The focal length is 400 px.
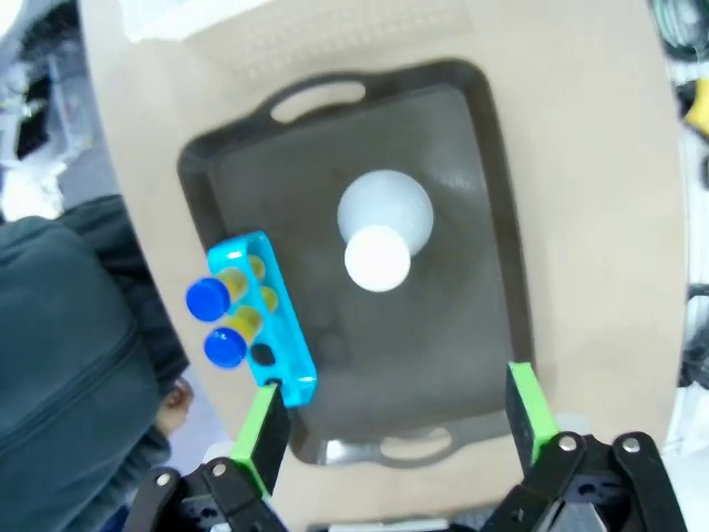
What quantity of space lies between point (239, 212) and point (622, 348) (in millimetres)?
446

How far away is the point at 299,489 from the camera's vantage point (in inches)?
19.91

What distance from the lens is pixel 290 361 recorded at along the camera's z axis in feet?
1.218

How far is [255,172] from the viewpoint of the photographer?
0.361m

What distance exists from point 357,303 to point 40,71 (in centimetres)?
156.5

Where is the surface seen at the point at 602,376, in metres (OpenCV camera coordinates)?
(0.290, 0.123, 0.406)

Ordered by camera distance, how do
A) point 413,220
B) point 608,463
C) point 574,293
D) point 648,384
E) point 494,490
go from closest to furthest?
1. point 608,463
2. point 413,220
3. point 574,293
4. point 648,384
5. point 494,490

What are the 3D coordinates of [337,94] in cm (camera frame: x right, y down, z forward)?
(-1.8, -15.5, 32.8)

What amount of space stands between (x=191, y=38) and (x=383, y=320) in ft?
1.130

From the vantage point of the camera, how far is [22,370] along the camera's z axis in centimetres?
28.6

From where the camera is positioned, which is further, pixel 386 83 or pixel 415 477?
pixel 415 477

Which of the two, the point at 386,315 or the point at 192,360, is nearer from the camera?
the point at 386,315

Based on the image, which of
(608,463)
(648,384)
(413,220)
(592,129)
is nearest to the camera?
(608,463)

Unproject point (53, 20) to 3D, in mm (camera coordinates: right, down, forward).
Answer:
(-1161, -960, 981)

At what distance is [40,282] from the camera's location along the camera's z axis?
336 mm

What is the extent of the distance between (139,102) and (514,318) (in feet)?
1.461

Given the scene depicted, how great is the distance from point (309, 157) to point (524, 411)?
0.298 meters

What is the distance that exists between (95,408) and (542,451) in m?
0.452

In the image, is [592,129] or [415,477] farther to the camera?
[415,477]

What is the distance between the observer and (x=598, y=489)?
7.9 centimetres

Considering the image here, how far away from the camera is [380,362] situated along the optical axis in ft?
1.366

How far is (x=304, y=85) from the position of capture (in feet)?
0.977

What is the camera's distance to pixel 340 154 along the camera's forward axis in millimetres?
349
